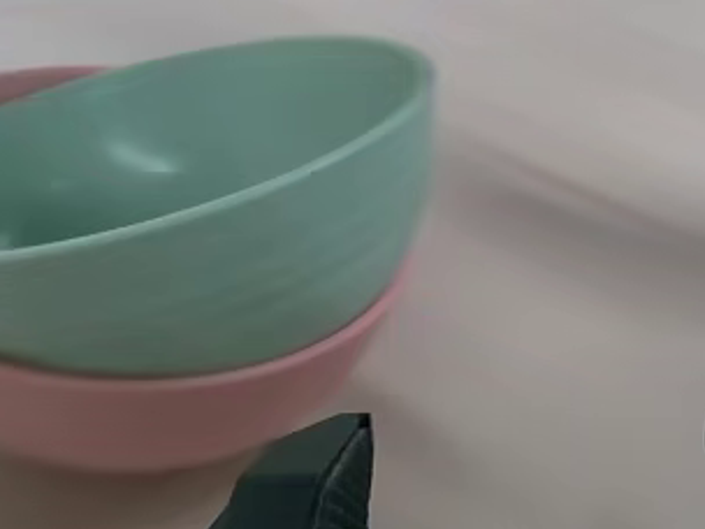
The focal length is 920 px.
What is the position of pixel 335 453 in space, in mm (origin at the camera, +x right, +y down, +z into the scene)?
(-2, 18, 84)

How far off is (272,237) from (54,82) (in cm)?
13.0

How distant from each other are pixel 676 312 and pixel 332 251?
0.586ft

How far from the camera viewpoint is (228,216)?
0.172 m

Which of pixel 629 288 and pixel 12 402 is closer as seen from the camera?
pixel 12 402

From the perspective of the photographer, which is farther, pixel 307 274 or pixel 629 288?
pixel 629 288

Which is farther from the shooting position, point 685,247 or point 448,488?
point 685,247

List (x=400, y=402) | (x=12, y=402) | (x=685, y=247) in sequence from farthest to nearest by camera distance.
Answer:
1. (x=685, y=247)
2. (x=400, y=402)
3. (x=12, y=402)

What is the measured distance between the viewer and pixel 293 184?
17.7cm

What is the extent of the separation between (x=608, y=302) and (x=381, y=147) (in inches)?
6.08

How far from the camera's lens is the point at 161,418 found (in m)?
0.187

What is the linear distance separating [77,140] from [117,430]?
0.113 meters

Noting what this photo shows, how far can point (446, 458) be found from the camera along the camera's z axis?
0.240 meters

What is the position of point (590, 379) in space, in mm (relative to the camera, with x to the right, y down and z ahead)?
(74, 36, 279)

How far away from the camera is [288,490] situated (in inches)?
2.97

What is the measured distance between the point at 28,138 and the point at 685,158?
11.45 inches

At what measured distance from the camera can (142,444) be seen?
0.628 feet

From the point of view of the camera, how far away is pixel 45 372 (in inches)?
7.11

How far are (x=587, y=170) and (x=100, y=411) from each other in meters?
0.269

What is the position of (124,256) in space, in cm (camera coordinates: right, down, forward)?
(-4.0, -0.1, 16.7)

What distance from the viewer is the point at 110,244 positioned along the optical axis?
16.5cm

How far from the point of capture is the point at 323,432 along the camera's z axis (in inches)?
3.66

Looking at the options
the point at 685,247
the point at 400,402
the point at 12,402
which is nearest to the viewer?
the point at 12,402
